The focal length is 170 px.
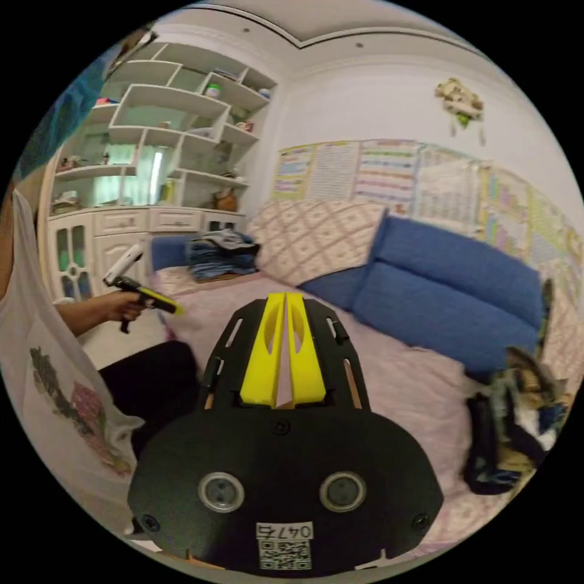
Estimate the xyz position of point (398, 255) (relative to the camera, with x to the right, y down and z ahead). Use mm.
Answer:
(784, -310, 1127)

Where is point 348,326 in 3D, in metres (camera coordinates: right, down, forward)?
(0.364, 0.196, 1.103)

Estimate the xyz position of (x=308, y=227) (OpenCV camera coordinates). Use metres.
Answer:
(0.131, -0.649, 1.512)

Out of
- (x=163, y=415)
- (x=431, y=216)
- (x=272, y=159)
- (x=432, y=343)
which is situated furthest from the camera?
(x=272, y=159)

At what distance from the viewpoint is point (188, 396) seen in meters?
0.481

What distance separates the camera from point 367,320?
3.871 feet

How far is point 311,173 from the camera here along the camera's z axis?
6.765ft

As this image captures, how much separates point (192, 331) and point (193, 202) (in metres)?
3.021

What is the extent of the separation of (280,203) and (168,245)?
54.31 inches

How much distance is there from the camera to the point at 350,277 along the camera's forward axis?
4.254ft

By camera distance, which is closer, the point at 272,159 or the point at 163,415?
the point at 163,415

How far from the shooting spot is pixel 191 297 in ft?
3.781

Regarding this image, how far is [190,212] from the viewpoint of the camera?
1.948 m

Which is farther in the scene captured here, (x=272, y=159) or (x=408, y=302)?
(x=272, y=159)

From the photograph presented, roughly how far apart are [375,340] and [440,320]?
453 millimetres

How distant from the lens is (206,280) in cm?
148.3

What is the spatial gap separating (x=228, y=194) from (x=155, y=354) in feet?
9.482

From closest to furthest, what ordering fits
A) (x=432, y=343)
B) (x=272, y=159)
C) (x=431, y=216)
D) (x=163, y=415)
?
(x=163, y=415)
(x=432, y=343)
(x=431, y=216)
(x=272, y=159)

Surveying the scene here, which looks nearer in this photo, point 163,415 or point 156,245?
point 163,415

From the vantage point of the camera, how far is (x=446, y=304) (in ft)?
2.755

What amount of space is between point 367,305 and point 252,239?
1.411 meters

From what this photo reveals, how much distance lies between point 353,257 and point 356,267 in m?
0.084

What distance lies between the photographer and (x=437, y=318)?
856 mm
